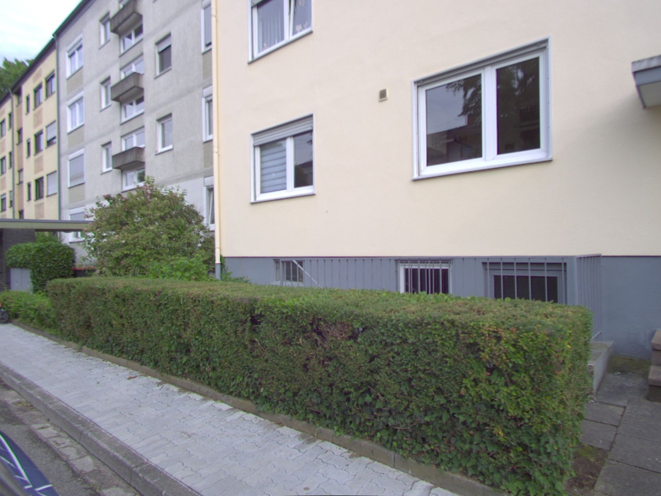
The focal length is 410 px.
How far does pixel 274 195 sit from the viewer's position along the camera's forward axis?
792cm

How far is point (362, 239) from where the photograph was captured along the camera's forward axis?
6422mm

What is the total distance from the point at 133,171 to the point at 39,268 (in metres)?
6.90

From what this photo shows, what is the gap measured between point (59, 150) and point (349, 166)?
22.1 meters

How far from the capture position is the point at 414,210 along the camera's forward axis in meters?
5.80

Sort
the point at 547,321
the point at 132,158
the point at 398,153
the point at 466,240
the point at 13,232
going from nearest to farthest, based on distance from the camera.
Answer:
the point at 466,240 → the point at 398,153 → the point at 547,321 → the point at 13,232 → the point at 132,158

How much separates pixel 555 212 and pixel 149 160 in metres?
14.6

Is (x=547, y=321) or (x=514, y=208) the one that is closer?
(x=514, y=208)

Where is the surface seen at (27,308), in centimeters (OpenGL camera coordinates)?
(-626, -122, -862)

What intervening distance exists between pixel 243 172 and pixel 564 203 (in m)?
5.91

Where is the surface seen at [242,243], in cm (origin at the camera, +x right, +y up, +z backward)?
(-180, 9, -846)

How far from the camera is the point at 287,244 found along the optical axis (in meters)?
7.56

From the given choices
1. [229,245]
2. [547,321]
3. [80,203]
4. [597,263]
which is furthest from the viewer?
[80,203]

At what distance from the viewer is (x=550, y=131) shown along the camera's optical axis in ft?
15.6

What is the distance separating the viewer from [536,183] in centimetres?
475

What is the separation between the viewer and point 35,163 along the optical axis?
25.6 meters

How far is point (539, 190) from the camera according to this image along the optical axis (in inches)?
187

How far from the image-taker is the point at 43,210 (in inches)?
970

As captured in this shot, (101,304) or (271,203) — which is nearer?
(101,304)

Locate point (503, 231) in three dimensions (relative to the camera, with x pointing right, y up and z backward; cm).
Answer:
(212, 19, -501)

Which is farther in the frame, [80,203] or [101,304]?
[80,203]

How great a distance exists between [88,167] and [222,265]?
14.7 meters

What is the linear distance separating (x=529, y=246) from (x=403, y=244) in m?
1.72
